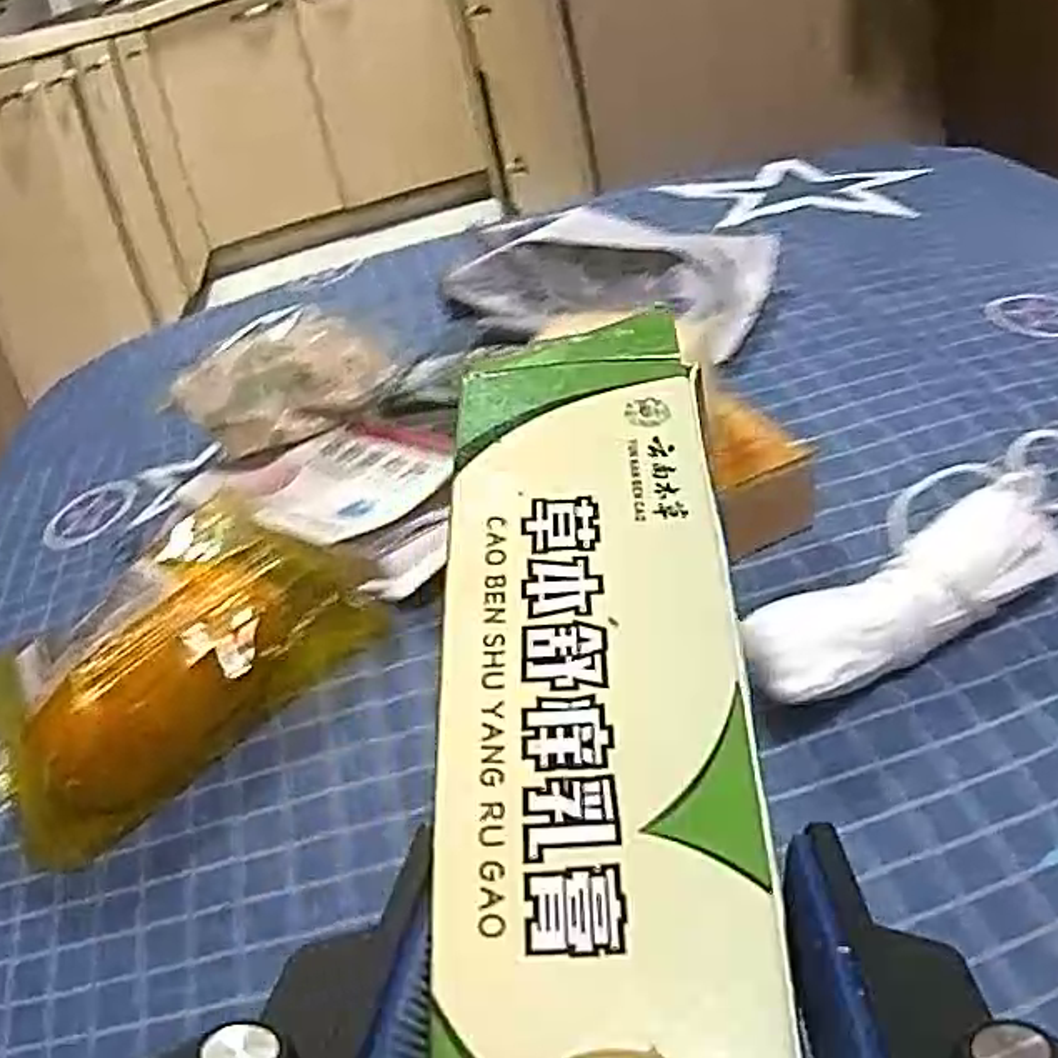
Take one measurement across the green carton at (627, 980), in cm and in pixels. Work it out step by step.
True size ≈ 3.5 cm
Edge pixels: (427, 1005), (788, 960)
Size in the image = √((788 - 427)² + (1005 - 960)²) = 364 px
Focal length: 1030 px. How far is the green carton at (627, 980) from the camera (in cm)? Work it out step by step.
Depth = focal length · true size / size in the image = 1030 · 3.5 / 364 = 9.9 cm
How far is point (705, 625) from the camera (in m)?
0.12
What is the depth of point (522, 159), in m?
1.81
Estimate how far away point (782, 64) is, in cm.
119.1
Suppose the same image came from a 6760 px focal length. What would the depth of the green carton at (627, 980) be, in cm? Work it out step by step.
Depth = focal length · true size / size in the image = 6760 · 3.5 / 364 = 65.0 cm
